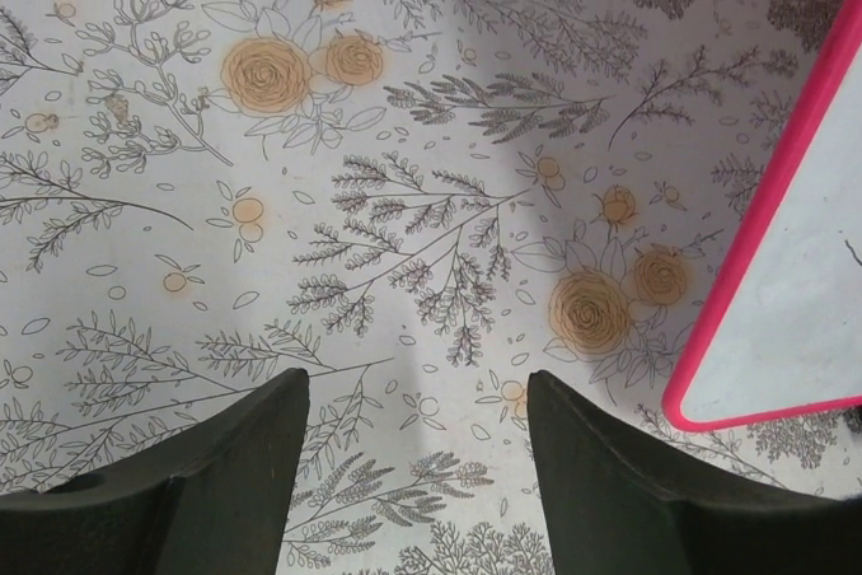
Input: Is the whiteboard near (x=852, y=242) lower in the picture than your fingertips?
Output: No.
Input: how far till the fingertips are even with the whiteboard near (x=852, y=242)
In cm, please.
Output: 4.2 cm from the fingertips.
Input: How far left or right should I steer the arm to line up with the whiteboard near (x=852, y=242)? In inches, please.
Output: I'd say 5.2 in right.
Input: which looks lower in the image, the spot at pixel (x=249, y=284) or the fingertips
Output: The fingertips are lower in the image.
